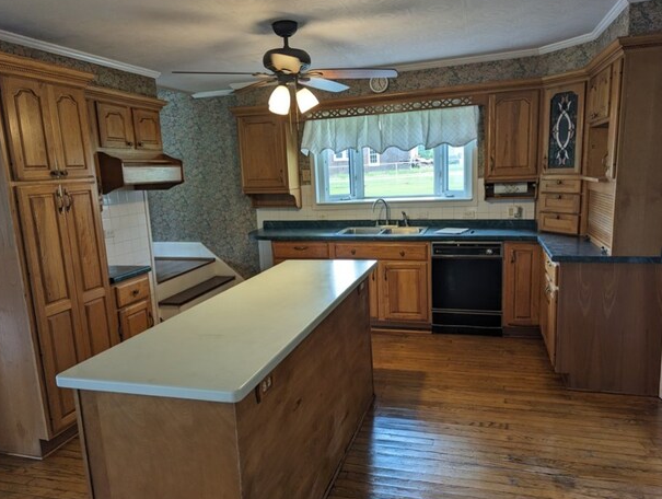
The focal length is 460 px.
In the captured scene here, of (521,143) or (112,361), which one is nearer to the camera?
(112,361)

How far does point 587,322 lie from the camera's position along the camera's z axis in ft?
9.86

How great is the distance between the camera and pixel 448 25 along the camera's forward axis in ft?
10.1

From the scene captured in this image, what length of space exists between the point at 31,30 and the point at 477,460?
360cm

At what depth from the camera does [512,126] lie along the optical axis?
4.02m

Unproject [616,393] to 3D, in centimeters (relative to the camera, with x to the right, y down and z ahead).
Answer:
(188, 95, 300)

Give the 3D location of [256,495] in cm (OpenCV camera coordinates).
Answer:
(-25, 81, 153)

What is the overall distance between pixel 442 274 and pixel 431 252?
8.8 inches

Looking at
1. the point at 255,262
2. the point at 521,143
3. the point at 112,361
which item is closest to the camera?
the point at 112,361

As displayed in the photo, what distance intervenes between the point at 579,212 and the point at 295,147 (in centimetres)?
275

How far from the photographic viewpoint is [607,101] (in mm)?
3012

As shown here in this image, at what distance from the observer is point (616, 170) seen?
112 inches

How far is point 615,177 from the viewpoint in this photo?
9.36 ft

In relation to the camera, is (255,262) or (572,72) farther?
(255,262)

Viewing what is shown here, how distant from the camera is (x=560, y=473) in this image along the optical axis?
2285 millimetres

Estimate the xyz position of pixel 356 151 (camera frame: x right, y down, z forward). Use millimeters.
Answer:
(261, -1013, 4749)

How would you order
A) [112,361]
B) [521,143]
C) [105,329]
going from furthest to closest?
[521,143]
[105,329]
[112,361]

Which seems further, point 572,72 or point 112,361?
point 572,72

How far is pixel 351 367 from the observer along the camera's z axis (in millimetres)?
2666

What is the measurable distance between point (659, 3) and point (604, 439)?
2548mm

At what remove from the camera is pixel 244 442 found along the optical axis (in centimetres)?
146

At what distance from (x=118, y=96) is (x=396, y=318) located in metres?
3.01

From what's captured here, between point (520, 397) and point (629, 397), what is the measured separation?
683mm
